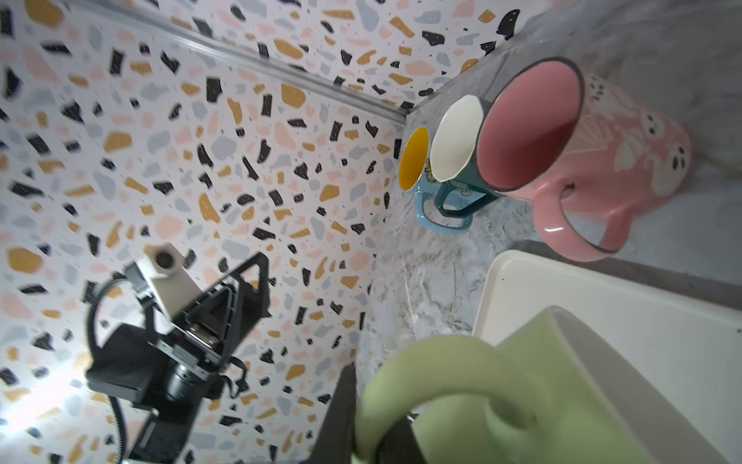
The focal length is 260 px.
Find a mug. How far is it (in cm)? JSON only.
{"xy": [576, 149], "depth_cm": 15.2}
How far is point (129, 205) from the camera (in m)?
0.632
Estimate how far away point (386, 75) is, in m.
0.601
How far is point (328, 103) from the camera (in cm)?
71.7
